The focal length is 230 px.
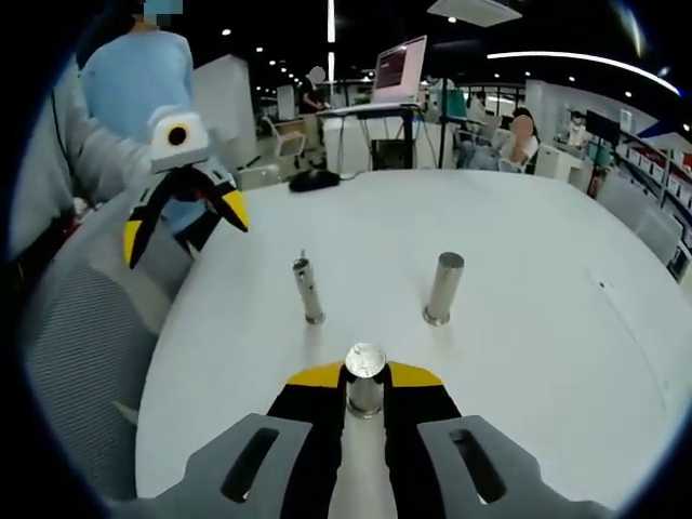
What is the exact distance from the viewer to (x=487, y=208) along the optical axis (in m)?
0.367

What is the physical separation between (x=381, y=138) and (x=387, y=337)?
189.3cm

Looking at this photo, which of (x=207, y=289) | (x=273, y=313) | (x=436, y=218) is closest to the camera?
(x=273, y=313)

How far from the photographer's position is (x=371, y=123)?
1640mm

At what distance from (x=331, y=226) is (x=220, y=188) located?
6.67 inches

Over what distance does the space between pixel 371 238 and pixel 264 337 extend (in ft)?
0.599

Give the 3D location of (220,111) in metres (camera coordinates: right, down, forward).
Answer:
(-2.164, -2.393, 2.530)

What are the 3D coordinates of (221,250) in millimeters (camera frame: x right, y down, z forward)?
(-203, -20, 298)

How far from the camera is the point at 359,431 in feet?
0.400

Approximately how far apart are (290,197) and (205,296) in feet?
0.898

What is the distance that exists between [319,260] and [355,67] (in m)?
5.729

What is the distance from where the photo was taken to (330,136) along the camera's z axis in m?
1.720

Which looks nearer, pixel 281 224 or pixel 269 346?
pixel 269 346

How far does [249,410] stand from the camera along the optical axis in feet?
0.430

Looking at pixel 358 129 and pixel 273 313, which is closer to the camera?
pixel 273 313

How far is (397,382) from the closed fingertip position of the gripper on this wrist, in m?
0.040

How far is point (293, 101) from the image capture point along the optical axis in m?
4.228

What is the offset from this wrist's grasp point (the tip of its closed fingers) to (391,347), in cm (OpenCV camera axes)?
(2.4, 0.6, 4.9)

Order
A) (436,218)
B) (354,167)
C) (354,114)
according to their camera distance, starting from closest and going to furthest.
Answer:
(436,218)
(354,114)
(354,167)

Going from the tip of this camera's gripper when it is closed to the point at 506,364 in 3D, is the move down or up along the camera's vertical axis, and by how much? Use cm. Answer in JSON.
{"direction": "down", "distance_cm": 2.2}

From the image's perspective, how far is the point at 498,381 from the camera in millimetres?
137

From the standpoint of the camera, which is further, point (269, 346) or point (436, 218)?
point (436, 218)

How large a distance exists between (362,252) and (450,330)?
5.48 inches

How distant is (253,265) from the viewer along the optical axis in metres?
0.267

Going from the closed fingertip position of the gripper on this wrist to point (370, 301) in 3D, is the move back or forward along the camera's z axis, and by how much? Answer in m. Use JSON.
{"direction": "forward", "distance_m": 0.090}

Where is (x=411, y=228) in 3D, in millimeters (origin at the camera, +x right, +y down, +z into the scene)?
(76, -49, 314)

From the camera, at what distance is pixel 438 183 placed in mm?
466
